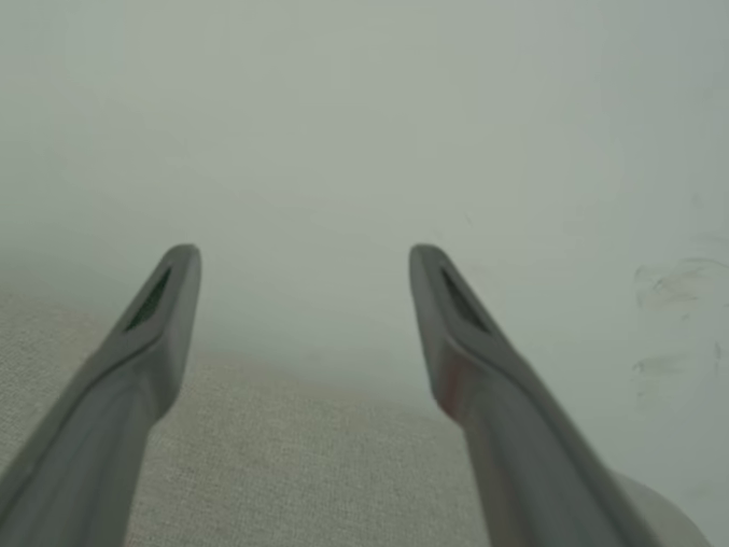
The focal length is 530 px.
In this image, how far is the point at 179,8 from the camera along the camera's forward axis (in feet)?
1.63

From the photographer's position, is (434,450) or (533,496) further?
(434,450)

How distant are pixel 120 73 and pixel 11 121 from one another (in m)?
0.16

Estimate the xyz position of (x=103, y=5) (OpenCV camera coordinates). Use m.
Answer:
(-0.273, -0.282, 0.498)

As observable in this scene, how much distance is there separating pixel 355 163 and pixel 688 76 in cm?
31.9

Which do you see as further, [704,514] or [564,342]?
[704,514]

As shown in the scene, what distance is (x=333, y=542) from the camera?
30.4 cm

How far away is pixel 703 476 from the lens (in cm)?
67.4

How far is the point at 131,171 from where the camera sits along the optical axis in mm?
566

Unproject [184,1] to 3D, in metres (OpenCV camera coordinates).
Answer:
(-0.182, -0.278, 0.494)

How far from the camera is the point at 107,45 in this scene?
514mm

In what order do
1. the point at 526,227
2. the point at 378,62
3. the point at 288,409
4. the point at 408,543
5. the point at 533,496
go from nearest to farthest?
the point at 533,496
the point at 408,543
the point at 288,409
the point at 378,62
the point at 526,227

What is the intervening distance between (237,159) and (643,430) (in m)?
0.56

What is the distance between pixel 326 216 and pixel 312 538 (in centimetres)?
34.6

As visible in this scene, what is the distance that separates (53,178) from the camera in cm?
57.6

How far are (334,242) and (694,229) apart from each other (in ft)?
1.19

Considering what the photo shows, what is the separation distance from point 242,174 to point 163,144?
96 mm

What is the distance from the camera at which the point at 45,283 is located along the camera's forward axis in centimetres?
63.1

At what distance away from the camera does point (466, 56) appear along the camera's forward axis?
0.51 m

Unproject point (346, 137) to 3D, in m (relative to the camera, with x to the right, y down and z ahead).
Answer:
(-0.019, -0.143, 0.540)

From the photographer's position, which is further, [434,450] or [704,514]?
[704,514]

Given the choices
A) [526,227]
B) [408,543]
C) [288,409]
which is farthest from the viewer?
[526,227]

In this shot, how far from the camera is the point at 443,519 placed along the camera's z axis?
349 millimetres
